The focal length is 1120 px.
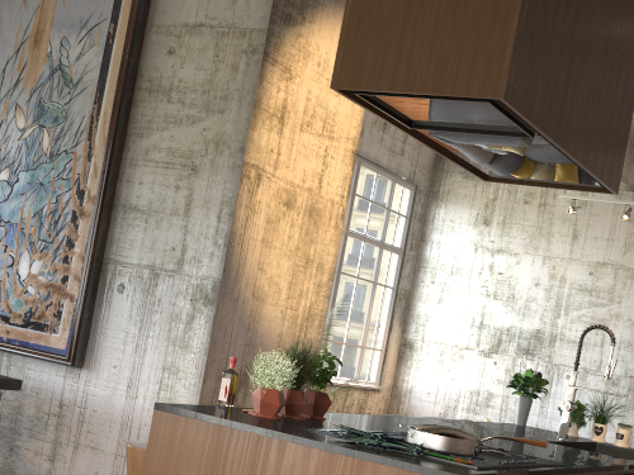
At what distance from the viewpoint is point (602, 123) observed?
4.85 meters

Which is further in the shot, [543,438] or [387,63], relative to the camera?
[543,438]

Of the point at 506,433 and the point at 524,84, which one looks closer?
the point at 524,84

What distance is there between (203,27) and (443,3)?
3.95 m

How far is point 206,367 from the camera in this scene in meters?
7.26

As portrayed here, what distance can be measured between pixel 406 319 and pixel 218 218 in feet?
38.5

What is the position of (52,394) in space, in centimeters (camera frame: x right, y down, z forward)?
(-186, 110, 781)

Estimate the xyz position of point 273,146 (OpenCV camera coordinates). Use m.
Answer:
(-0.30, -0.61, 7.66)

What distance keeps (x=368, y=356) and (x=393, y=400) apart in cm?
117

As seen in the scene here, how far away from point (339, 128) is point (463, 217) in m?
10.5

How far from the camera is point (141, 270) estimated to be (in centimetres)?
761

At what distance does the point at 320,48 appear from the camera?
8041 millimetres

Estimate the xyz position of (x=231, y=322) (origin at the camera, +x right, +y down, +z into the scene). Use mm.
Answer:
(-570, 566, 7453)

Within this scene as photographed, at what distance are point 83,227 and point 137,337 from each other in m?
0.90

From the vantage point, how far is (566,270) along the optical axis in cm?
1768

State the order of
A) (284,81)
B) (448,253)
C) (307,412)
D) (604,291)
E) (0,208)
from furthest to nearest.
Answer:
(448,253)
(604,291)
(0,208)
(284,81)
(307,412)

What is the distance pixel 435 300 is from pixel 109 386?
11538mm

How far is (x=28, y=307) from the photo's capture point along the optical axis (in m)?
7.95

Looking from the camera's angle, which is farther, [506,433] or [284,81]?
[284,81]

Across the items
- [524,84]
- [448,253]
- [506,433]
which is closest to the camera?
[524,84]

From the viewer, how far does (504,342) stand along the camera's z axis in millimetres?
17940

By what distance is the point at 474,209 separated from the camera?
60.9 feet

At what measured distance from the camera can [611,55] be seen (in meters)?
4.83
